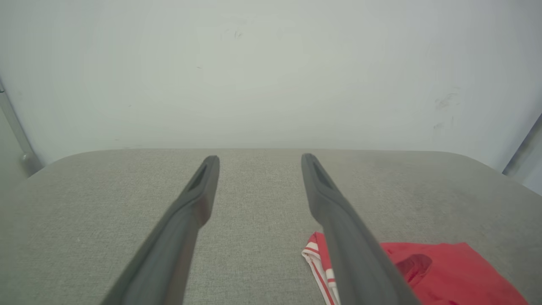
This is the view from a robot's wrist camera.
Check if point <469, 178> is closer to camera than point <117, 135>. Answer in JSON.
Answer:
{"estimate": true}
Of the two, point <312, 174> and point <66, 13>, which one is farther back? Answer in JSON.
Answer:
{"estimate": "point <66, 13>"}
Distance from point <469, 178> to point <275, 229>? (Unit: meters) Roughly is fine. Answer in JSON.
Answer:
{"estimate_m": 0.48}
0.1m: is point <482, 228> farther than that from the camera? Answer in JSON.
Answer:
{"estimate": true}
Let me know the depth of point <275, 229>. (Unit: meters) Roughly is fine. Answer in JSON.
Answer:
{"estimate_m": 0.29}
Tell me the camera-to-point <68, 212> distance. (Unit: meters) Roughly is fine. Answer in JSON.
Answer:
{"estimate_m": 0.29}
